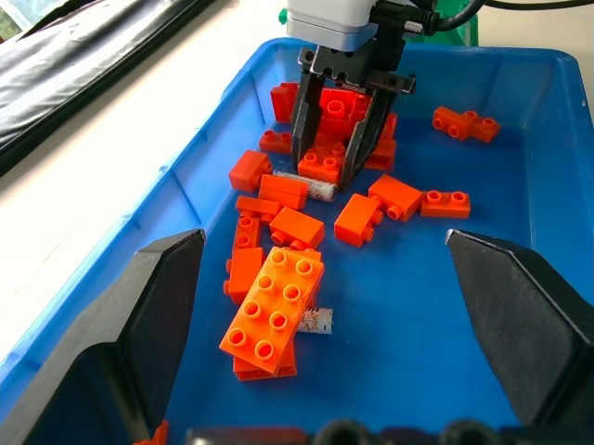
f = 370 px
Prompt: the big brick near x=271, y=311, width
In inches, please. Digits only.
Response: 1.2

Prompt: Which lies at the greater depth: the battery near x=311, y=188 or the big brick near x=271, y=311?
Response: battery

